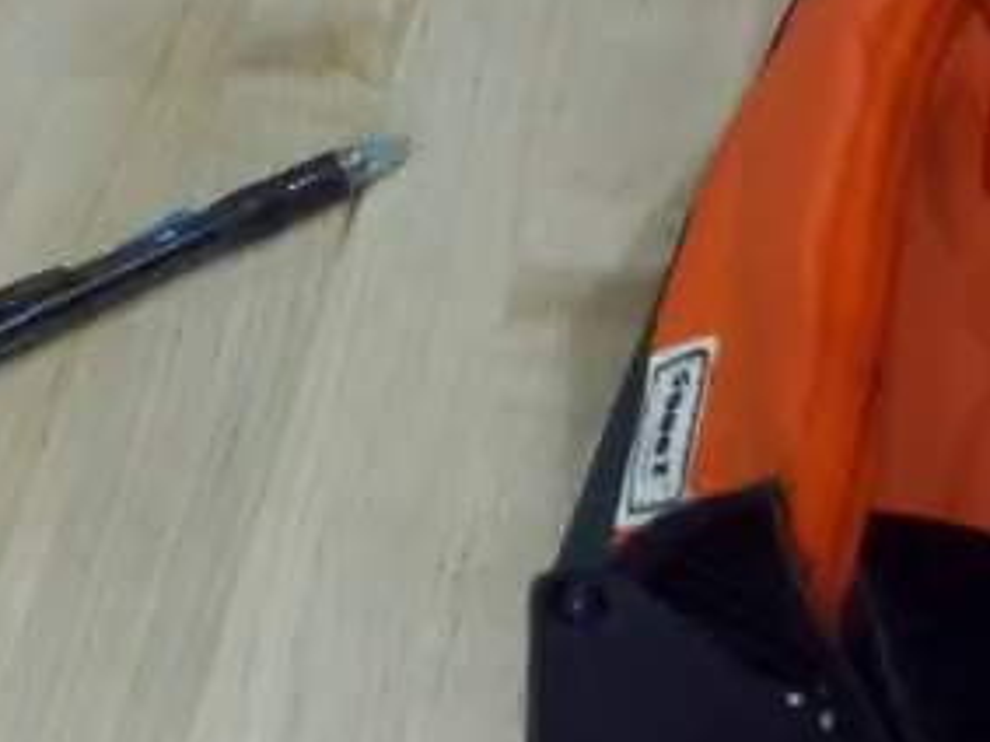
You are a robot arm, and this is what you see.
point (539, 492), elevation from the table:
0.0 centimeters.
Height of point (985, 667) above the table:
15.1 centimeters.
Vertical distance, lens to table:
26.7 centimeters.
